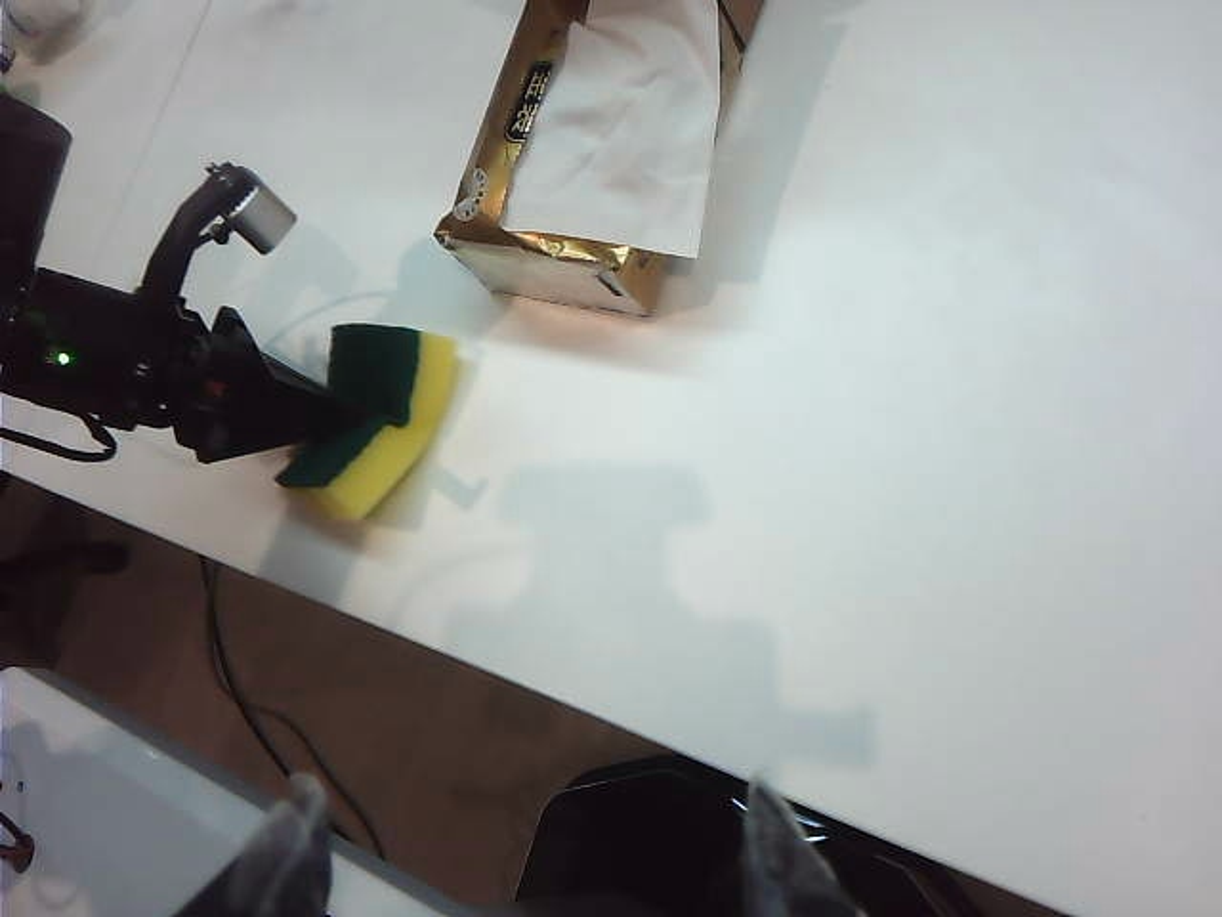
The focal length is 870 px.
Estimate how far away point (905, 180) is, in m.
0.368
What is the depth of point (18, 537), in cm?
197.9
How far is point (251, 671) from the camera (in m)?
1.551
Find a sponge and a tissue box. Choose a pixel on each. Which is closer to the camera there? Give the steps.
Sponge: at (388, 371), depth ≈ 44.3 cm
Tissue box: at (541, 266), depth ≈ 38.8 cm
Compare the depths: 38.8 < 44.3
Answer: tissue box
